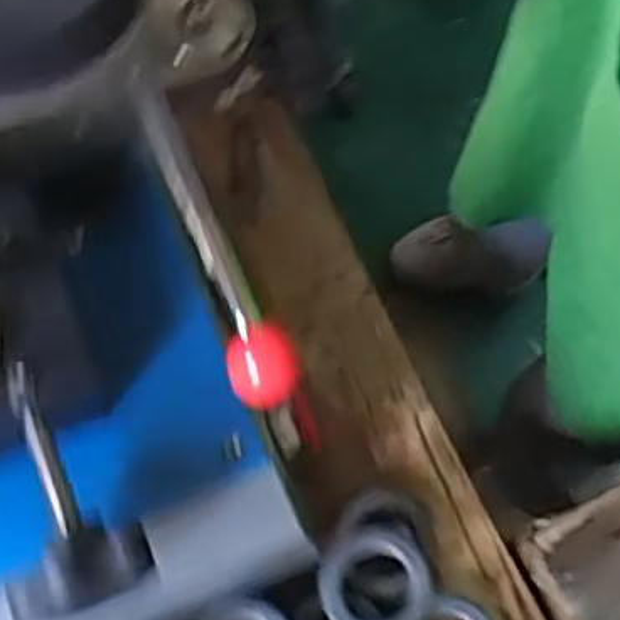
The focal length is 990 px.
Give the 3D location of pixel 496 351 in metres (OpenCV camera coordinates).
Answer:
(0.262, 0.057, 1.383)

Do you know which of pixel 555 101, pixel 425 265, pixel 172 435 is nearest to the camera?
pixel 172 435

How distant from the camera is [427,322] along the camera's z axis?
139.9cm

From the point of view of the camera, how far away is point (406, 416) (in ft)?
2.42

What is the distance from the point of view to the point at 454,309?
1404 millimetres

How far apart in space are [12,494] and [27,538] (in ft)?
0.08

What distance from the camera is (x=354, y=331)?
76.2 cm

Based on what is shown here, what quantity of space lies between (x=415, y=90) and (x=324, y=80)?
0.527ft

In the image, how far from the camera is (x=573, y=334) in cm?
79.5

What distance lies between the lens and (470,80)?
1.56m

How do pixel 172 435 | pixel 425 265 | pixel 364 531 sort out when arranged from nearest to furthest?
pixel 172 435 < pixel 364 531 < pixel 425 265

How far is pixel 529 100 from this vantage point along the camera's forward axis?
2.426 ft

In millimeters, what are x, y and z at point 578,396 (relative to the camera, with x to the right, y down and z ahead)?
(230, 74, 842)

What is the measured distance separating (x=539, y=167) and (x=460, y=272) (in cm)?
58.2

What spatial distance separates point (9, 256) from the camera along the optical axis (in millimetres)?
501

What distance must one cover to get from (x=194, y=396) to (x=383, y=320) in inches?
9.64

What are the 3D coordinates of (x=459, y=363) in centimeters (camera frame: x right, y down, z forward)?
(20.8, 7.2, 137.7)

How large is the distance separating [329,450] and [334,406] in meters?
0.03

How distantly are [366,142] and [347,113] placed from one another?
59 millimetres

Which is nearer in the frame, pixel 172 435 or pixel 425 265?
pixel 172 435

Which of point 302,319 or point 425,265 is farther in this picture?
point 425,265

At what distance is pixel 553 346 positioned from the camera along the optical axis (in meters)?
0.87

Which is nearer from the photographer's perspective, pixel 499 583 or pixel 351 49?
pixel 499 583
